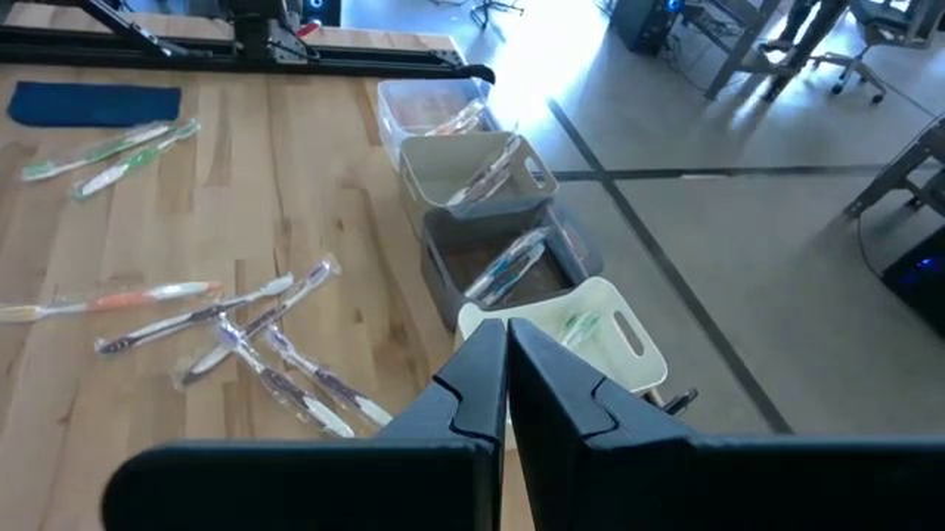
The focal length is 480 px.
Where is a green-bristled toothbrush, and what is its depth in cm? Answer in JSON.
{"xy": [83, 191], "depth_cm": 56.5}
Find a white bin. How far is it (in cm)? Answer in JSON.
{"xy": [631, 363], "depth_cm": 52.6}
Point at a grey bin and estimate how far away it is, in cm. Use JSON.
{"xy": [464, 241], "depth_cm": 63.5}
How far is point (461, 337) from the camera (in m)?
0.479
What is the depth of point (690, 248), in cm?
211.8
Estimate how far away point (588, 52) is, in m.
3.290
